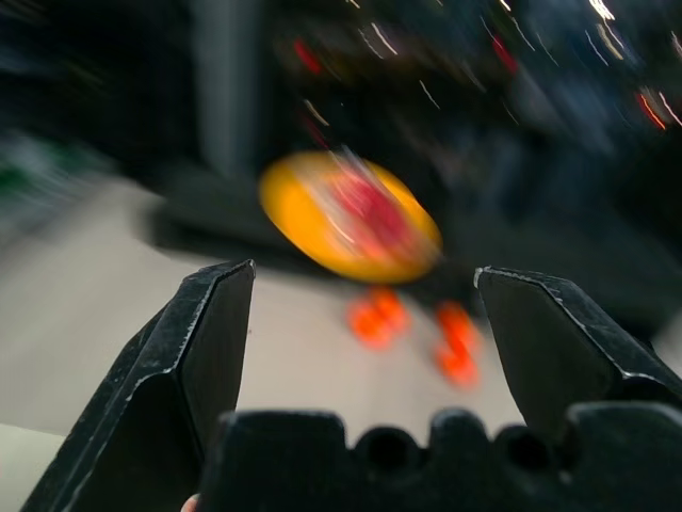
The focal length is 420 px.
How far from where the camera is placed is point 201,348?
2.64 inches

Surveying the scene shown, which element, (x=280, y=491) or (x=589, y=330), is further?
(x=589, y=330)

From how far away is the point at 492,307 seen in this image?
10.0 centimetres

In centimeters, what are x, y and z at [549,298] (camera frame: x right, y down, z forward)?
(3.8, 0.8, 7.5)

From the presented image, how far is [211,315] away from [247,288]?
0.026 meters

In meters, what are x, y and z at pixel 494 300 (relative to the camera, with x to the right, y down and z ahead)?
(0.037, 0.010, 0.098)

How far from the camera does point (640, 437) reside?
0.168 ft

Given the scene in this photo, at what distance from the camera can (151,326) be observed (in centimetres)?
6.6

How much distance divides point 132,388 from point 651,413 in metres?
0.068

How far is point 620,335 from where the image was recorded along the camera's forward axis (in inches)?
2.55

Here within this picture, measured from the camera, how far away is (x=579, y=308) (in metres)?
0.071

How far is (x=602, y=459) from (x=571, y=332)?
0.024 meters

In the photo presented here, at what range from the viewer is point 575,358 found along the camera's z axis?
0.223ft

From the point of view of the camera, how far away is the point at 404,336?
0.427 m

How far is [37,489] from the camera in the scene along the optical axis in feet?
0.162

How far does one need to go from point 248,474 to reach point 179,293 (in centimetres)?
3.8

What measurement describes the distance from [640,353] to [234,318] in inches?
2.81

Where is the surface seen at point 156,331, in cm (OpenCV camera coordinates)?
(-2.8, 1.2, 6.5)

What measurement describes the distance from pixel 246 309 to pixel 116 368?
0.040 meters
